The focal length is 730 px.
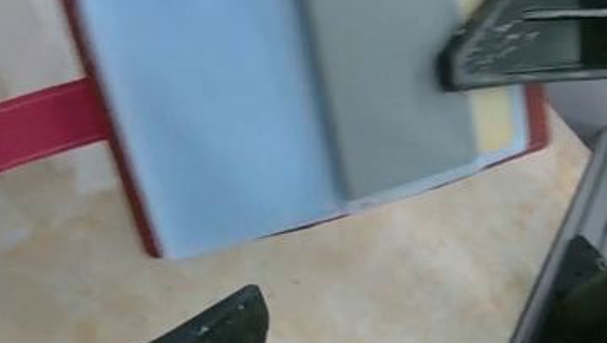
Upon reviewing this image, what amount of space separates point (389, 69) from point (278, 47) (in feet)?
0.120

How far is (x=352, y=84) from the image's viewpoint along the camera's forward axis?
23.9cm

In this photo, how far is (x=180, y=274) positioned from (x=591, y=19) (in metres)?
0.256

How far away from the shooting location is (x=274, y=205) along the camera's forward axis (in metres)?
0.244

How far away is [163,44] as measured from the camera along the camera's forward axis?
228mm

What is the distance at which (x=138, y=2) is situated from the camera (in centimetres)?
22.6

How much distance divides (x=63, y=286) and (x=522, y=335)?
319mm

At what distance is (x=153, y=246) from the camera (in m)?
0.242

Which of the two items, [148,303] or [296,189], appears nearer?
[296,189]

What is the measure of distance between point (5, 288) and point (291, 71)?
0.657ft

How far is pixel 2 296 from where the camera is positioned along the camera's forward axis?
1.187ft

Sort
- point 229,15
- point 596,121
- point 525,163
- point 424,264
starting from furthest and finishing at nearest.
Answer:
point 596,121, point 525,163, point 424,264, point 229,15

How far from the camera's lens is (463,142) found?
25.6 centimetres

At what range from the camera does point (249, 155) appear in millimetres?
240

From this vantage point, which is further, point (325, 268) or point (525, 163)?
point (525, 163)

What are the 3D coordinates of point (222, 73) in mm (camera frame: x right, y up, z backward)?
(-23, 30, -233)

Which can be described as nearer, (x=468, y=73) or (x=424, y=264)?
(x=468, y=73)

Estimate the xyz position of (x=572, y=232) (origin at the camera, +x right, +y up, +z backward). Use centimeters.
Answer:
(24.5, -5.6, -63.1)

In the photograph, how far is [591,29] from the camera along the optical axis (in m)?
0.258

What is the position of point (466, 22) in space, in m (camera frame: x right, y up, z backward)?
(0.056, 0.051, -0.247)

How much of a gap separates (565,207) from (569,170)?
5.5 centimetres

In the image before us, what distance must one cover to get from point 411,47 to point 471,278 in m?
0.327

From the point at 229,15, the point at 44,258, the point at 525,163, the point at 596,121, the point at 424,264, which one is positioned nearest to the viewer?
the point at 229,15
